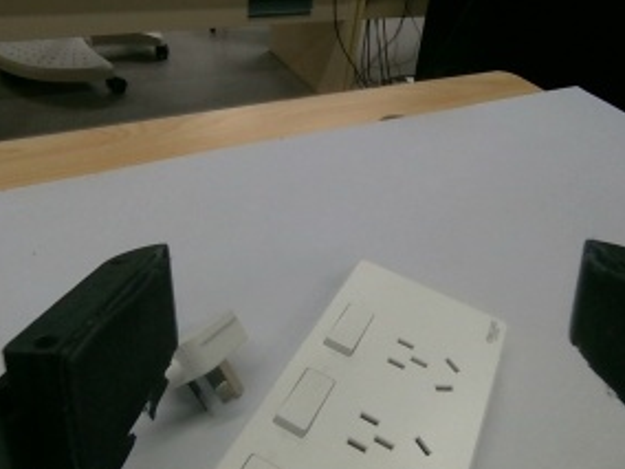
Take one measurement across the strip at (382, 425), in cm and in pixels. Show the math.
Physical size ~ 8.4 cm
Edges: (279, 380), (470, 464)
Size in the image = sqrt((470 - 279)**2 + (464 - 380)**2) = 209 px
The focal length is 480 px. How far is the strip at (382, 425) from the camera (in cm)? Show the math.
Depth = focal length * physical size / size in the image = 480 * 8.4 / 209 = 19.3 cm
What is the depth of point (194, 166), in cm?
35.0
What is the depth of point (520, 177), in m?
0.399
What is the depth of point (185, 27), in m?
1.312
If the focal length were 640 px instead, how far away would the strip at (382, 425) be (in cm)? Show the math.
Depth = focal length * physical size / size in the image = 640 * 8.4 / 209 = 25.7 cm
